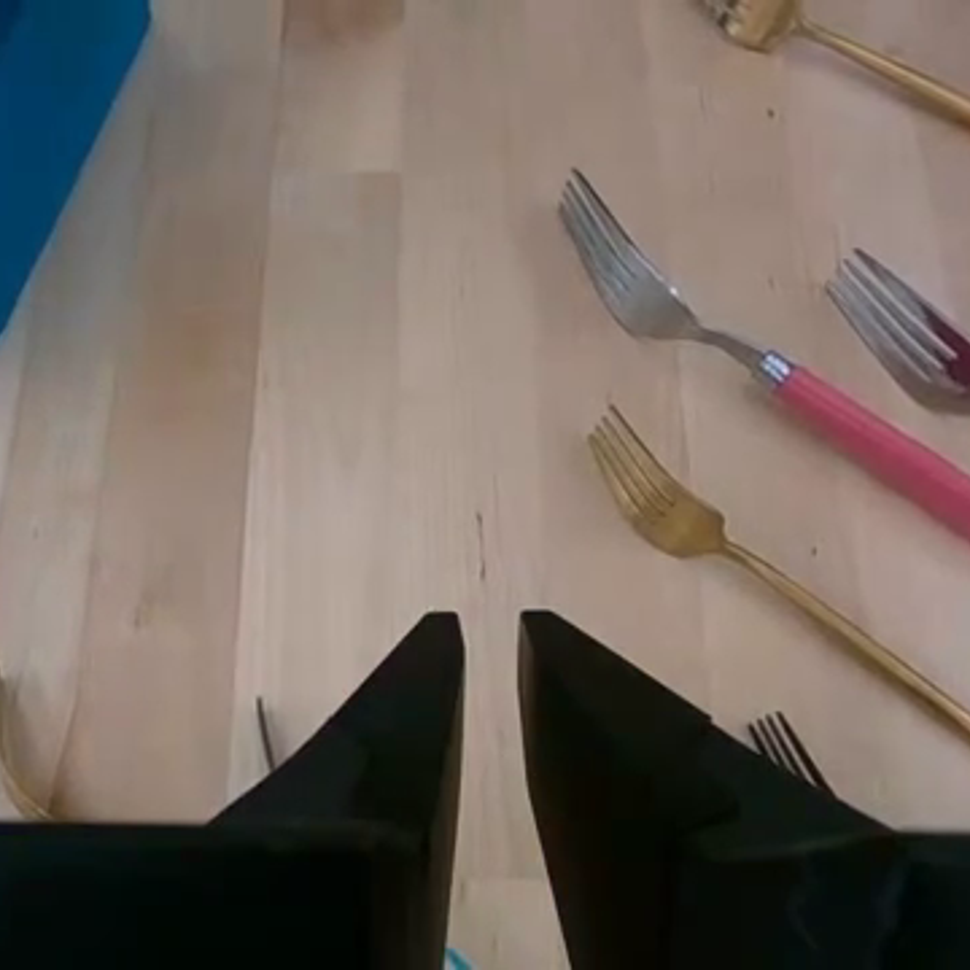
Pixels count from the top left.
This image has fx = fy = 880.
What is the fingertip distance to the gold handle at (955, 106)? Roughly is fine. Don't use digits. three hundred twenty-four millimetres
Could you estimate how far the gold utensil at (680, 524) is from the camera? Roughly is fine. Don't use digits. two hundred sixty-three millimetres
From the jaws, how far left or right is the pink-handled fork at (944, 367)? Roughly is fine. Don't use digits. right: one hundred fifty-eight millimetres
After going 130 millimetres forward, am I still short of the pink-handled fork at (944, 367)? Yes or no? yes
what's the side-to-side gap from the fingers to the gold utensil at (680, 524)
Roughly is fine. Don't use digits. right: seventy-three millimetres
